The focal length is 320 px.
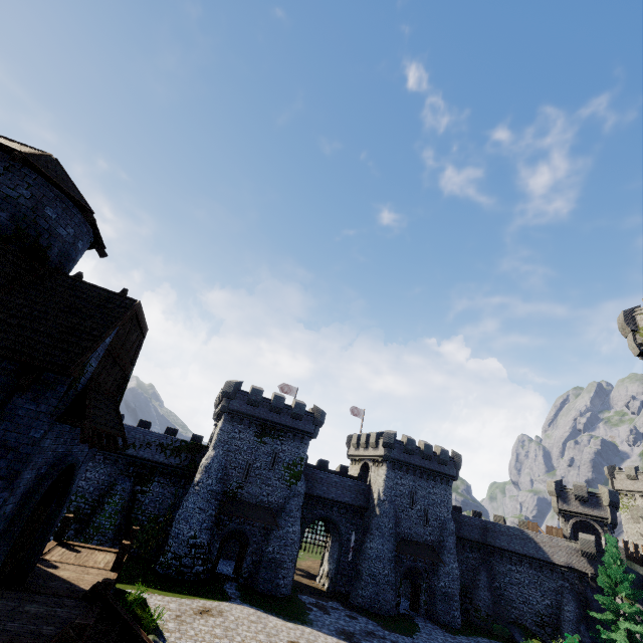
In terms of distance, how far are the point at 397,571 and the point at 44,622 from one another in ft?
116

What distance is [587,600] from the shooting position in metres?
33.1

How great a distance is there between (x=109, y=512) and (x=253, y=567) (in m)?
13.9

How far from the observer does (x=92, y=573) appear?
12312mm

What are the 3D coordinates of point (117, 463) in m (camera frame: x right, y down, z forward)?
(-19.88, 13.83, 31.27)

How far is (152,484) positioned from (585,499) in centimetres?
4992

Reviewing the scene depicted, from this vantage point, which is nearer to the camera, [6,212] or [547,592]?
[6,212]

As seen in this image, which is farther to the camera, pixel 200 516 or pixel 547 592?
pixel 547 592

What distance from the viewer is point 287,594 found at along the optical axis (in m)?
29.6

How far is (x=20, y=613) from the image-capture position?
8750 millimetres

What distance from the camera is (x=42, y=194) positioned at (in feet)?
35.6

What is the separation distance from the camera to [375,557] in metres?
33.6

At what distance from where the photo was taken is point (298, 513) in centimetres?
3281

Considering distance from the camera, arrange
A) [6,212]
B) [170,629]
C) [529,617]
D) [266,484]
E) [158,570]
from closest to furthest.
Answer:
1. [6,212]
2. [170,629]
3. [158,570]
4. [266,484]
5. [529,617]

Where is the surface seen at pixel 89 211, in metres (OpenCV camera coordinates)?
(-8.61, -4.09, 11.95)

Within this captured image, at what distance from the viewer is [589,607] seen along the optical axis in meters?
32.7

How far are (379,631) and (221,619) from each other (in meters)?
14.2

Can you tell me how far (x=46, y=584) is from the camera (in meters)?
10.6

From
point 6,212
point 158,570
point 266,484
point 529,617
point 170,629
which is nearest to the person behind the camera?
point 6,212

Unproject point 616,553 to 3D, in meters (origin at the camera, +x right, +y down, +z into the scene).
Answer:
(27.93, 21.94, 30.45)

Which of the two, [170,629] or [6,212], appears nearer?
[6,212]

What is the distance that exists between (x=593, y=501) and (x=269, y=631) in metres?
40.8

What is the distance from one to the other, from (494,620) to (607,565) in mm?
14388
